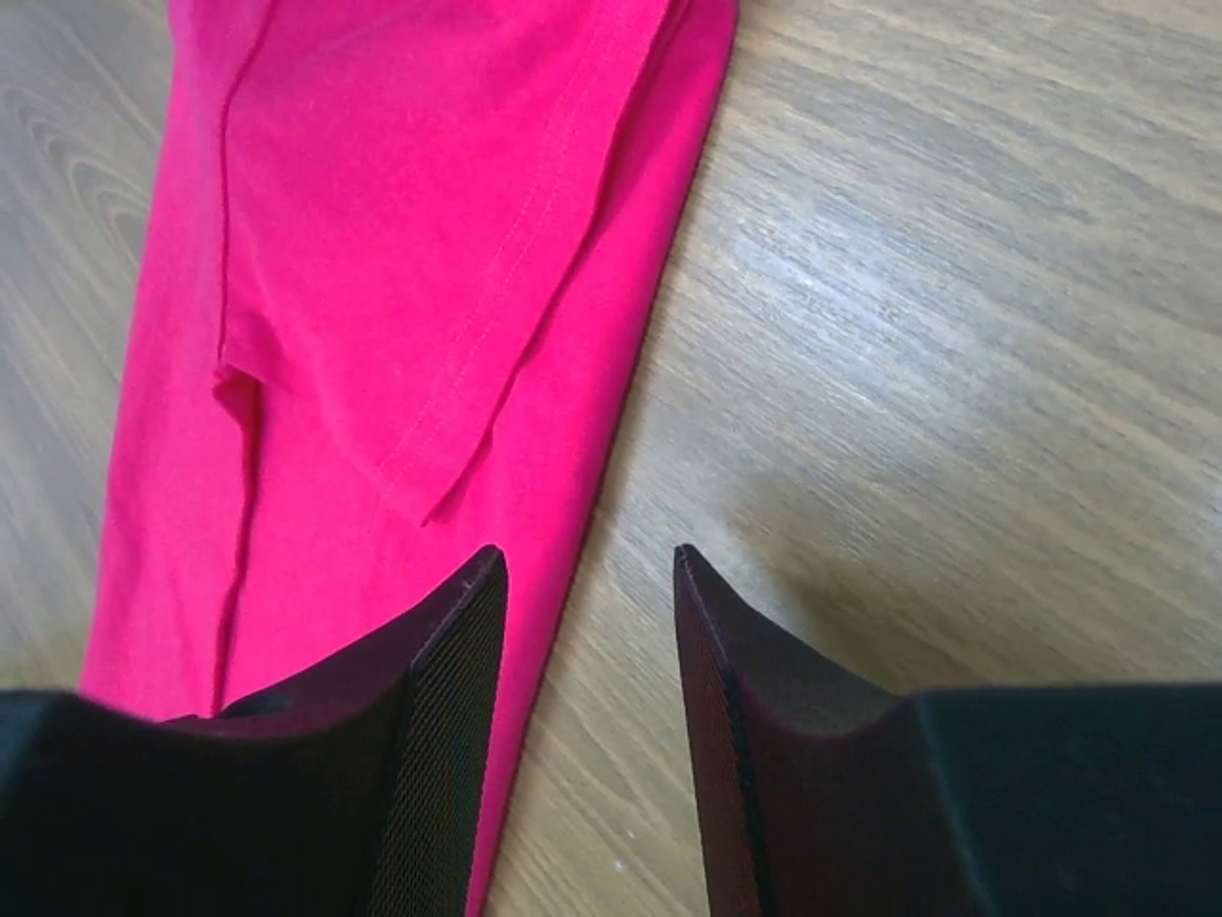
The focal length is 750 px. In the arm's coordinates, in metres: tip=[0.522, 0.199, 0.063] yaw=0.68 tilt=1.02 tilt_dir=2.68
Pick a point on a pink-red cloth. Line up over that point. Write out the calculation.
Pink-red cloth: pixel (417, 201)
Spot straight below the gripper: (689, 543)
Offset right in the picture: about -0.081 m
Offset up in the picture: about 0.097 m
Picture right, in the arm's axes = (cos(yaw), sin(yaw)) = (cos(0.68), sin(0.68)) = (0.778, 0.629)
Picture up, in the arm's axes = (-sin(yaw), cos(yaw)) = (-0.629, 0.778)
Move = offset right * picture right + offset up * picture up = -0.081 * (0.778, 0.629) + 0.097 * (-0.629, 0.778) = (-0.124, 0.025) m
Target = tip + move = (0.522, 0.199) + (-0.124, 0.025) = (0.398, 0.224) m
Length of the move = sqrt((-0.124)^2 + 0.025^2) = 0.126 m
Lined up before the move (within 0.02 m)? 0.126 >= 0.02, so no
